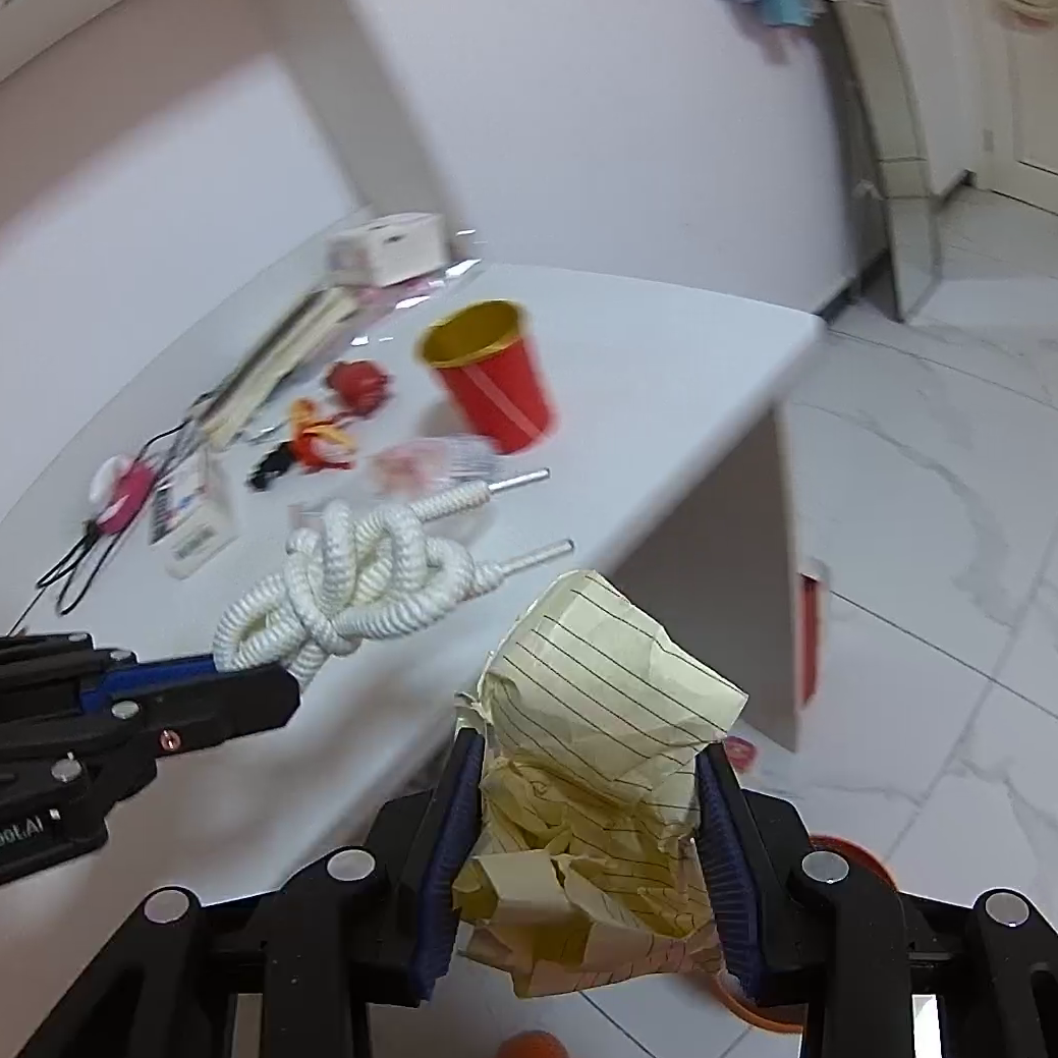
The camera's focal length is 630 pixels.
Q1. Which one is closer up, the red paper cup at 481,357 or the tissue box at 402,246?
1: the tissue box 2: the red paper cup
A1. 2

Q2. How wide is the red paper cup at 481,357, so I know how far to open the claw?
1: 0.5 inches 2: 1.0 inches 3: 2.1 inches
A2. 3

